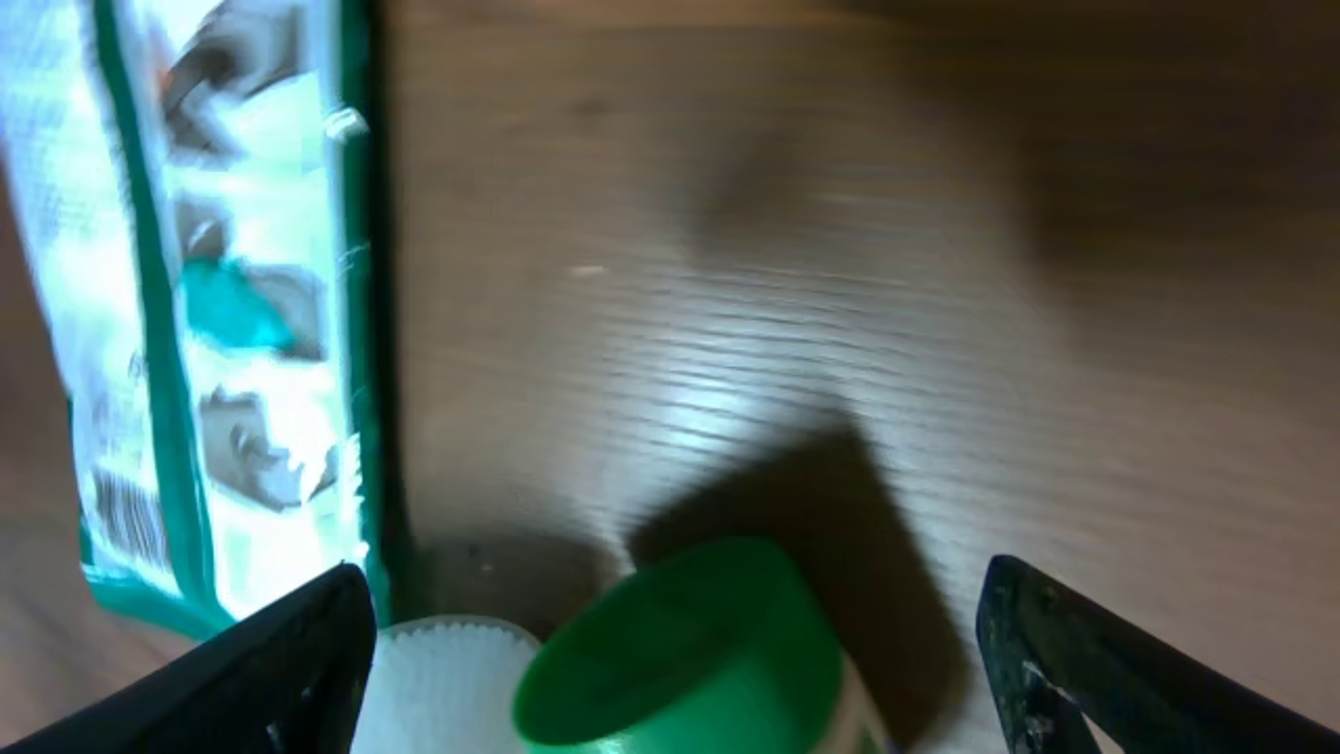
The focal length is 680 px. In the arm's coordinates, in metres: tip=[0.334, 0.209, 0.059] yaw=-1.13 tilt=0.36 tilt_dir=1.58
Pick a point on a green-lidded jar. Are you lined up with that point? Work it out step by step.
Green-lidded jar: at (700, 667)
Where the gripper would land: (763, 446)
Error right in the image ≈ -0.002 m
Error up in the image ≈ -0.027 m
Image right, in the arm's axes = (cos(yaw), sin(yaw)) = (cos(-1.13), sin(-1.13)) = (0.427, -0.904)
Image up, in the arm's axes = (-sin(yaw), cos(yaw)) = (0.904, 0.427)
Move = error right × image right + error up × image up = -0.002 × (0.427, -0.904) + (-0.027) × (0.904, 0.427) = (-0.025, -0.010) m
New position = tip + move = (0.334, 0.209) + (-0.025, -0.010) = (0.309, 0.199) m
Length of the move = √((-0.025)² + (-0.010)²) = 0.027 m
Lined up (within 0.02 m)? 0.027 ≥ 0.02, so no
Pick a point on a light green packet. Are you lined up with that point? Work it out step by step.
Light green packet: at (202, 279)
Where the gripper would land: (763, 446)
Error right in the image ≈ -0.144 m
Error up in the image ≈ 0.034 m
Image right, in the arm's axes = (cos(yaw), sin(yaw)) = (cos(-1.13), sin(-1.13)) = (0.427, -0.904)
Image up, in the arm's axes = (-sin(yaw), cos(yaw)) = (0.904, 0.427)
Move = error right × image right + error up × image up = -0.144 × (0.427, -0.904) + 0.034 × (0.904, 0.427) = (-0.031, 0.145) m
New position = tip + move = (0.334, 0.209) + (-0.031, 0.145) = (0.303, 0.354) m
Length of the move = √((-0.031)² + 0.145²) = 0.148 m
Lined up (within 0.02 m)? 0.148 ≥ 0.02, so no
